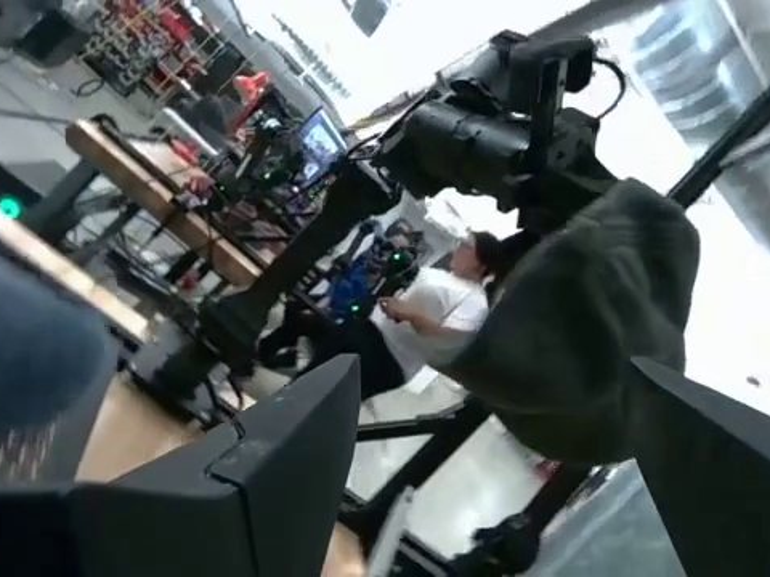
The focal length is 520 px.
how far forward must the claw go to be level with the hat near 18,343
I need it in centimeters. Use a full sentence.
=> The remaining forward travel before the fingers are even with the hat near 18,343 is 15.6 centimeters.
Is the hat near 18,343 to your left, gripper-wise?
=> yes
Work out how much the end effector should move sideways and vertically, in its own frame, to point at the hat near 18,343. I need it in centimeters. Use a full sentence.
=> To line the gripper up with the hat near 18,343 in its own frame, it should move 24.0 centimeters left and 6.6 centimeters down.
